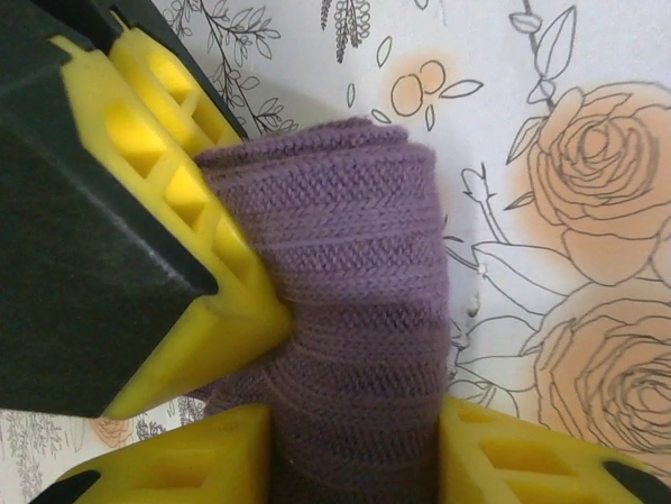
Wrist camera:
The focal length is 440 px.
**Question:** What depth would a depth sensor at the camera report for the surface at (525, 146) in cm? Digits only.
**Answer:** 8.3

**Question:** depth from camera for the surface at (582, 342)
Give it in cm. Digits only.
**Answer:** 7.9

**Question:** How far is the surface at (286, 198) to the surface at (502, 445) in cm? Digits only.
**Answer:** 5.3

**Question:** Is the camera more than 5 centimeters away from the surface at (502, 445)? Reply YES or NO.
**Answer:** YES

**Question:** Taking depth into account, what's the distance between the surface at (405, 259) and the surface at (582, 342) in cm? Digits only.
**Answer:** 3.8

**Question:** How far from the camera would you say the surface at (405, 259) is in cm? Digits only.
**Answer:** 7.3

